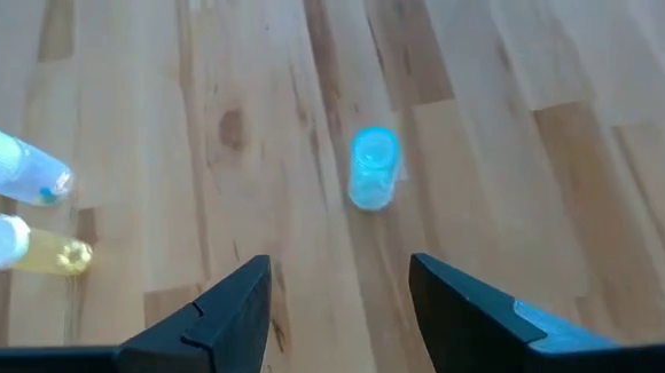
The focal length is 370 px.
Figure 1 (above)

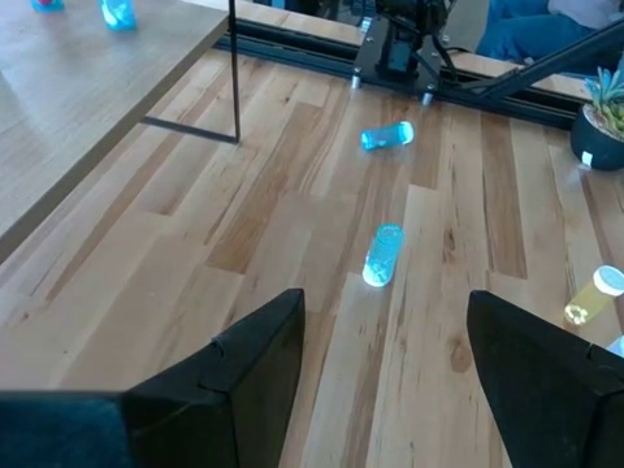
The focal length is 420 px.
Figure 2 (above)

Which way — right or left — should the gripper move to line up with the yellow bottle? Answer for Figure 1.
left
